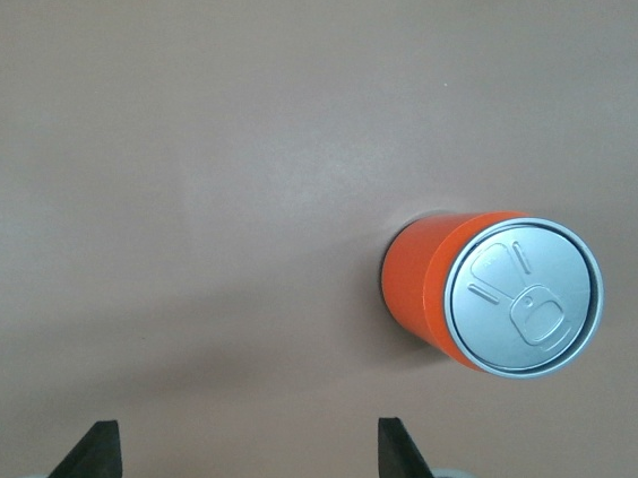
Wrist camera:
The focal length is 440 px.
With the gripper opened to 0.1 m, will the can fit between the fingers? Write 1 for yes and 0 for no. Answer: 0
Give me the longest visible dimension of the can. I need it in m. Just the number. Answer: 0.254
